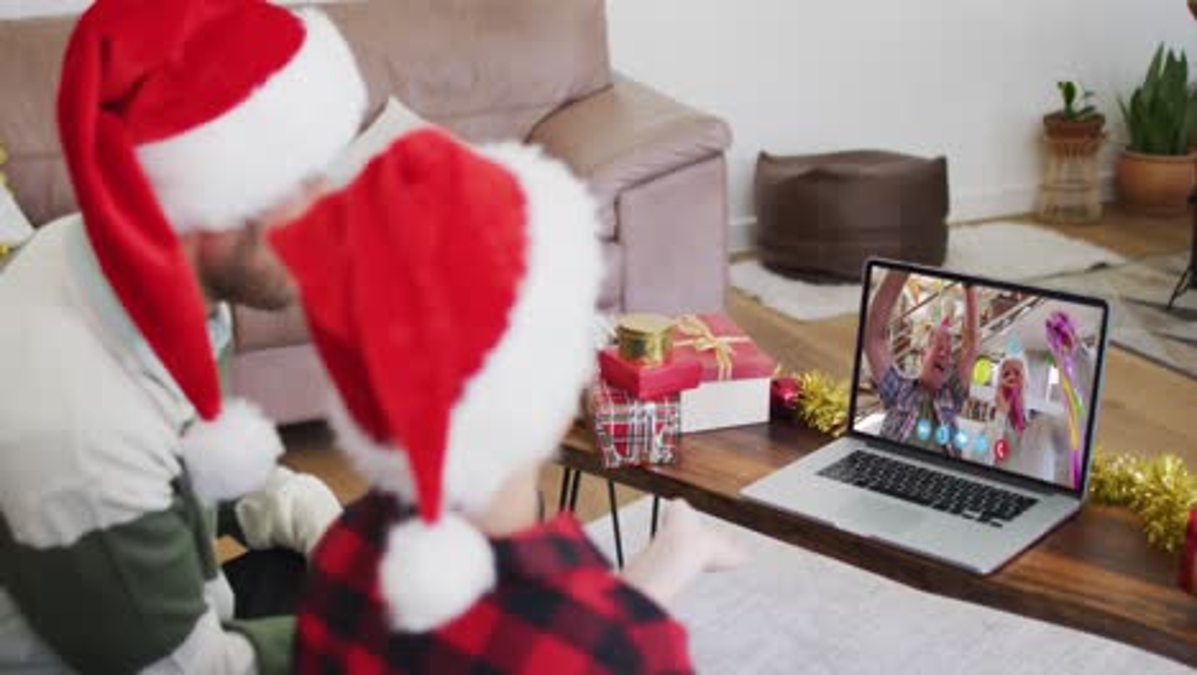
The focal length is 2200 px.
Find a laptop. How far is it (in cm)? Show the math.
Position in the image: (957, 418)
Endpoints: (845, 530), (1090, 297)
Span in the image = √((1090 − 845)² + (530 − 297)²) = 338 px
Real span ≈ 40.5 cm
Distance from the camera = focal length × real span / span in the image = 2200 × 40.5 / 338 = 263.6 cm
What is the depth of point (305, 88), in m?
2.279
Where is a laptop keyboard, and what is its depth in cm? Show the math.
Position in the image: (929, 487)
Endpoints: (827, 466), (1029, 507)
Span in the image = √((1029 − 827)² + (507 − 466)²) = 206 px
Real span ≈ 24.6 cm
Distance from the camera = focal length × real span / span in the image = 2200 × 24.6 / 206 = 262.7 cm
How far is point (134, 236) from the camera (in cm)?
214.8
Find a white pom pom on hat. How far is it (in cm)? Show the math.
Position in the image: (433, 571)
Endpoints: (390, 614), (477, 530)
Span in the image = √((477 − 390)² + (614 − 530)²) = 121 px
Real span ≈ 10.1 cm
Distance from the camera = focal length × real span / span in the image = 2200 × 10.1 / 121 = 183.6 cm
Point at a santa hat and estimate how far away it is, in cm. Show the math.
Position in the image: (446, 338)
Endpoints: (436, 625), (456, 144)
Span in the image = √((456 − 436)² + (625 − 144)²) = 481 px
Real span ≈ 40.1 cm
Distance from the camera = focal length × real span / span in the image = 2200 × 40.1 / 481 = 183.4 cm
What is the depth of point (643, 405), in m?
2.729
